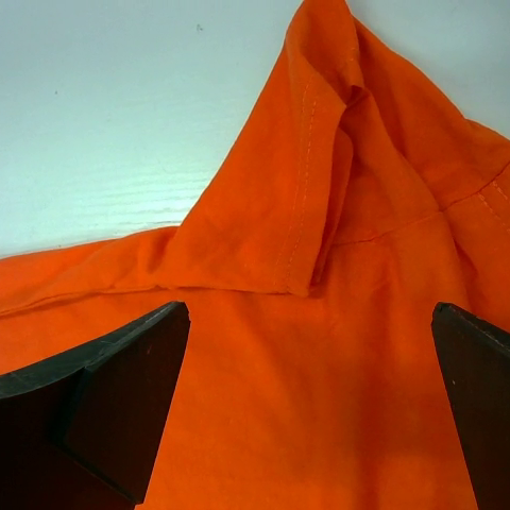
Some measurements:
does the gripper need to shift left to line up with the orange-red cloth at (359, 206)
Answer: no
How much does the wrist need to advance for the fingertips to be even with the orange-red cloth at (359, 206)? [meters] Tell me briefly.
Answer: About 0.068 meters, forward only.
